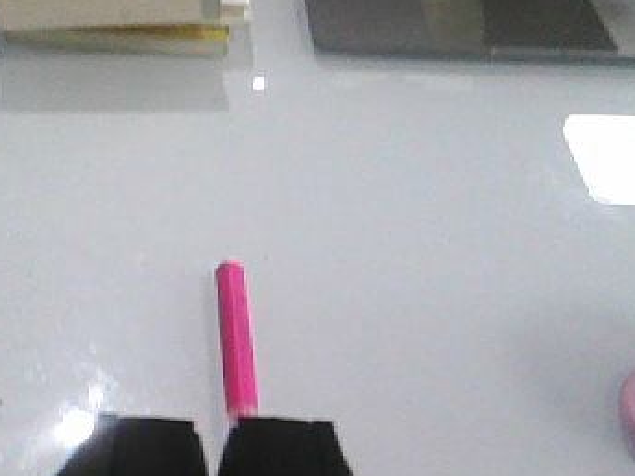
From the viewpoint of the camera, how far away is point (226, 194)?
53.6cm

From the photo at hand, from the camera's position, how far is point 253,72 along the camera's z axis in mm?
622

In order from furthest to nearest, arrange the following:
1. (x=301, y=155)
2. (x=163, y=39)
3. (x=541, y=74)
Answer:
(x=541, y=74) > (x=163, y=39) > (x=301, y=155)

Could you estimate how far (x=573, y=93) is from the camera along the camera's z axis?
0.650m

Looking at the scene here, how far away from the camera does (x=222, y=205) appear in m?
0.528

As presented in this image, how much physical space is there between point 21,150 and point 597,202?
351 mm

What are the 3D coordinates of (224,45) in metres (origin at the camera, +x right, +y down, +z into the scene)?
(-0.064, -0.131, 0.620)

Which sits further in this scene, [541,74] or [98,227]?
[541,74]

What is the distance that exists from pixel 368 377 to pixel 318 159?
0.537 feet

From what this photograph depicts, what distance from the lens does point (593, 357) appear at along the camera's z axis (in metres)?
0.490

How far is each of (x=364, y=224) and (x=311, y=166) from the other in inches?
2.19

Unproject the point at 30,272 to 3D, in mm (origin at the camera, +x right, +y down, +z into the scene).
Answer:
(-153, 18, 472)

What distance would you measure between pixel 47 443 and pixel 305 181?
0.229m

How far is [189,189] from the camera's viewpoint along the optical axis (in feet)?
1.751

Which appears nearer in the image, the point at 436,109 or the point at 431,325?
the point at 431,325

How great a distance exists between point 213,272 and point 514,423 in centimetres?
17.2

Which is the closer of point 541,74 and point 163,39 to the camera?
point 163,39

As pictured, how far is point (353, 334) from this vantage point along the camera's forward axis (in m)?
0.475

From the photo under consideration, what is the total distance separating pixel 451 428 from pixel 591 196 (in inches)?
8.03

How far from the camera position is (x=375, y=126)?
0.598 metres

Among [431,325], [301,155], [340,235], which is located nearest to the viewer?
[431,325]

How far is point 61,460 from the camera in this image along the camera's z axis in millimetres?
399

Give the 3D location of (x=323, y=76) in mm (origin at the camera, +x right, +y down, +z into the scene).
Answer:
(4, -110, 629)
